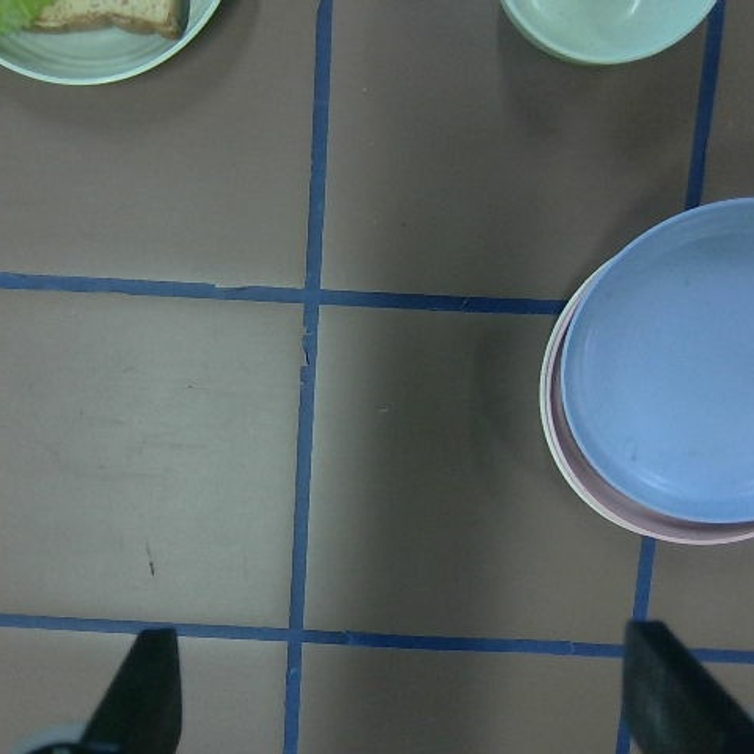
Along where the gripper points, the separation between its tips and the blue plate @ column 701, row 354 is 13 in.
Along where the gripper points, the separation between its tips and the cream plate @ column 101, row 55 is 12 in.
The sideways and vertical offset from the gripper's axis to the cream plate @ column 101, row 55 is 6 in to the left and 9 in up.
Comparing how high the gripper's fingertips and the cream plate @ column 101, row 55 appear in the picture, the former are lower.
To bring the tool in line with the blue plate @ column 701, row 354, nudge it right.
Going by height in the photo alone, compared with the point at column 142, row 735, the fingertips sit higher.
